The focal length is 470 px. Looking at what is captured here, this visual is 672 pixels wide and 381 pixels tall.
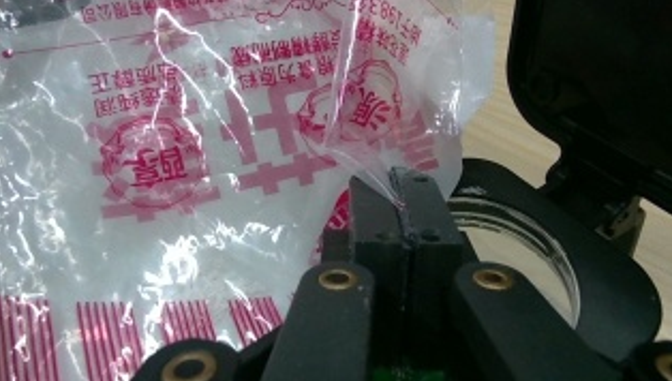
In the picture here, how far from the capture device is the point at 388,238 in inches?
3.21

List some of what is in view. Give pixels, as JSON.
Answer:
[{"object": "bag", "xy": [193, 133]}]

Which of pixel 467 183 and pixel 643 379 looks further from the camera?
pixel 467 183

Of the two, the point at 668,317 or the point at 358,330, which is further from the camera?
the point at 668,317

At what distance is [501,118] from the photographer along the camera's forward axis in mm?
276

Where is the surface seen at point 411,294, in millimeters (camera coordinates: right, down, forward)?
(13, 18, 79)

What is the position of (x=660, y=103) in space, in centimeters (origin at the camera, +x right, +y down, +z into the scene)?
(7.2, -1.9, 10.0)

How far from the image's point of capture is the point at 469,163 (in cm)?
13.2

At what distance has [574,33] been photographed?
0.113 meters

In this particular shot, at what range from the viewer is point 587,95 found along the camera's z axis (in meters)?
0.117

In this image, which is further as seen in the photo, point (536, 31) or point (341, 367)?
point (536, 31)

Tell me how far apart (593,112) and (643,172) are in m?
0.019

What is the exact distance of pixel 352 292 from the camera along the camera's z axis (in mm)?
69

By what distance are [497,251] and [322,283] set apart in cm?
7.8

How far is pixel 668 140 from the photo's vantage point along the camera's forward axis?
0.102 metres

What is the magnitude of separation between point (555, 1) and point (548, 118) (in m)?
0.032

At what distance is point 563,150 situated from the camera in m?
0.129

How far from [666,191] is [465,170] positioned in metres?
0.048
